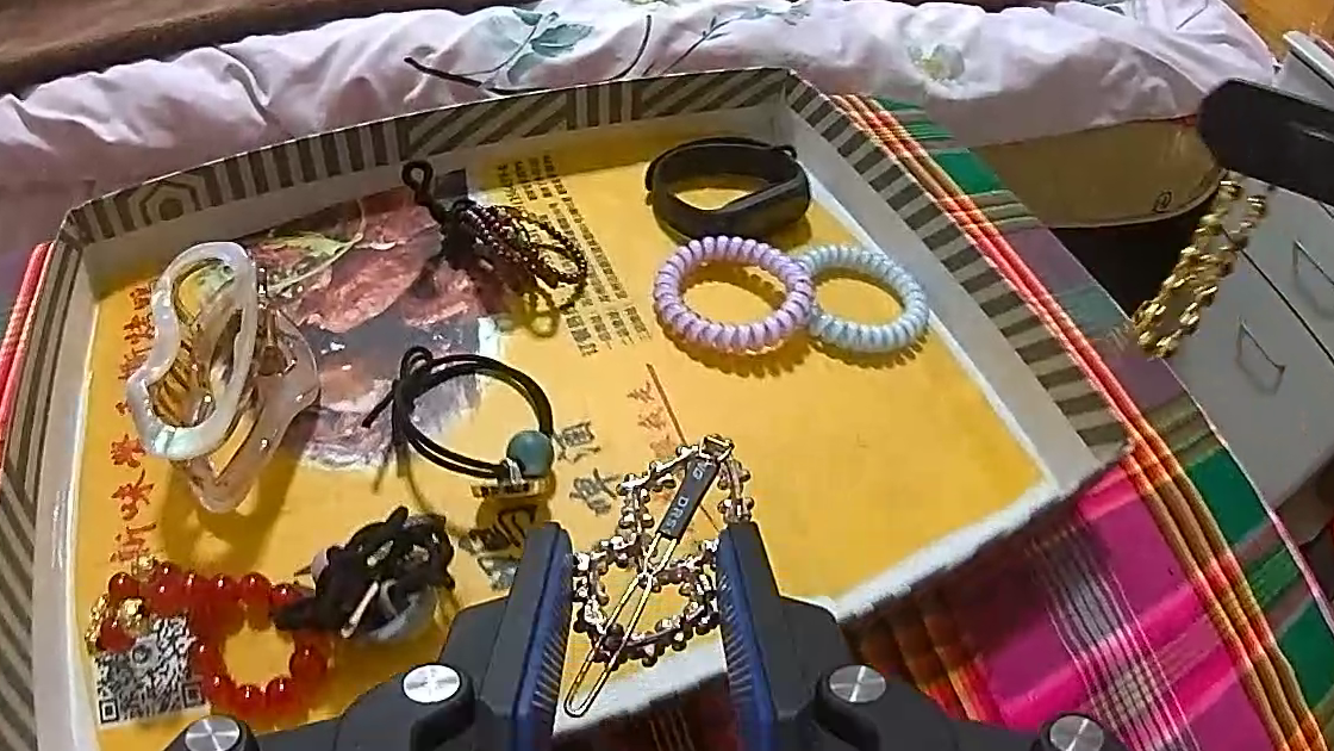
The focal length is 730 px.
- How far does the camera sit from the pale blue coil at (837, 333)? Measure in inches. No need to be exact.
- Approximately 10 in.
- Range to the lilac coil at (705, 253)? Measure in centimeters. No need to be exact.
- About 26 cm from the camera.
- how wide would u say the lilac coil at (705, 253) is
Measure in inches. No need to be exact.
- roughly 2 in
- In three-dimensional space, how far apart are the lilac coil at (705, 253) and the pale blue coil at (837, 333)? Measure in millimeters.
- Roughly 55 mm in a straight line.
